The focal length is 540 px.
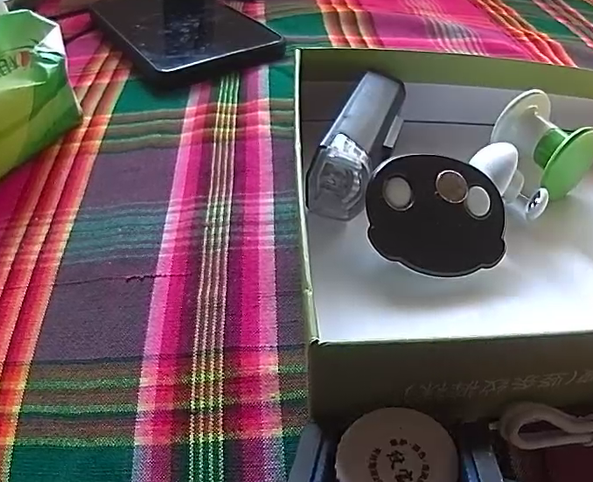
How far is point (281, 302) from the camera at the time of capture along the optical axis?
16.1cm

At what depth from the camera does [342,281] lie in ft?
0.54

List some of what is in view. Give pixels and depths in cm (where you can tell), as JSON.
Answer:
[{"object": "printed round cap", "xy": [398, 471], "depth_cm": 10.3}, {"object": "clear flashlight", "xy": [350, 147]}, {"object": "black disc", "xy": [437, 213], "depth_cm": 16.2}, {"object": "green spool", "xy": [560, 143], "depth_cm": 17.8}, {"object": "green-and-white box", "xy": [568, 348], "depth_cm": 10.7}]

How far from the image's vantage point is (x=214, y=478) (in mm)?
122

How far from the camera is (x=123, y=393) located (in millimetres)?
140

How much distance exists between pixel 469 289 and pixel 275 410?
2.80 inches

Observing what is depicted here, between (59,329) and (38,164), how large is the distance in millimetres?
97

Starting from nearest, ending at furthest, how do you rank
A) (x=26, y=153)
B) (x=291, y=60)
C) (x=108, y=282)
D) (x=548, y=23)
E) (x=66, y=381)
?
1. (x=66, y=381)
2. (x=108, y=282)
3. (x=26, y=153)
4. (x=291, y=60)
5. (x=548, y=23)

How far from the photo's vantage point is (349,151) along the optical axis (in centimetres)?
16.7

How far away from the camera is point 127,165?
0.705 ft

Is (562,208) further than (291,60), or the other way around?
(291,60)

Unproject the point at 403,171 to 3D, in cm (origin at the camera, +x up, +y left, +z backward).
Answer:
(2.2, -3.3, -16.6)

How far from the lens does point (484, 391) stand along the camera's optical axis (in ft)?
0.38

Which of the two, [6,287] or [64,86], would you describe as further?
[64,86]

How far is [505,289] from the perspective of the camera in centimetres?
16.1

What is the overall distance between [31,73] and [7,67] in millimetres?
15

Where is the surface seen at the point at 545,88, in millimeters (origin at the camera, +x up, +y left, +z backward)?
(71, -108, -217)
